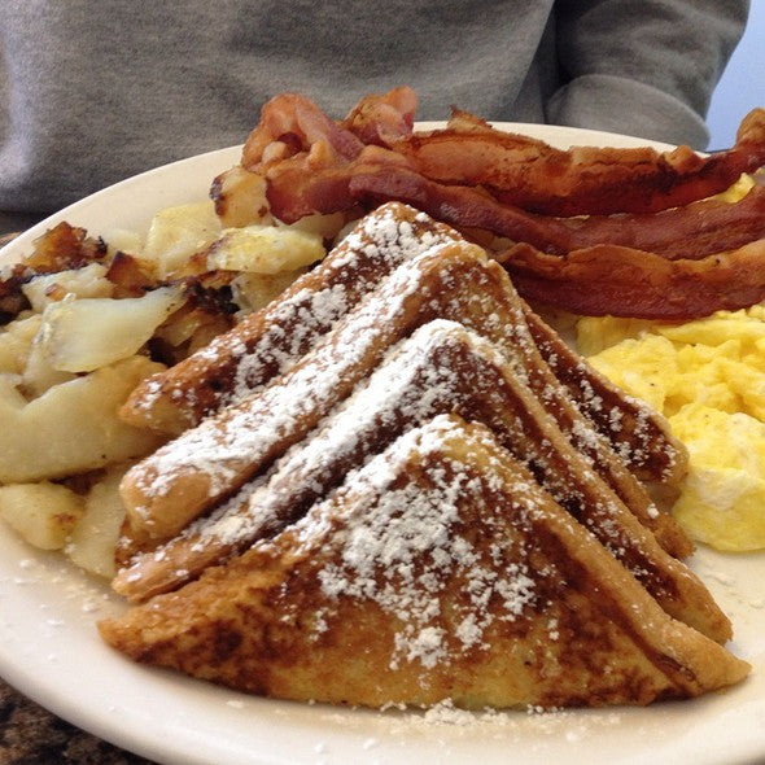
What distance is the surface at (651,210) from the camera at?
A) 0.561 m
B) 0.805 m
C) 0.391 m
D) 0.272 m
C
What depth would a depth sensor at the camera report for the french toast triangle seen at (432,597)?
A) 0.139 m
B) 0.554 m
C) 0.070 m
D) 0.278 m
D
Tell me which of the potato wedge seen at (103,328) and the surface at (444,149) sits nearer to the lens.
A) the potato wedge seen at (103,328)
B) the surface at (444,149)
A
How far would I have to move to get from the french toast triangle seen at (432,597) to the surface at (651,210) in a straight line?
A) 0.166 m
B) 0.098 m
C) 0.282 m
A
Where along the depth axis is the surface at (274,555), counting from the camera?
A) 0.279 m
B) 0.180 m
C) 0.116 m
A
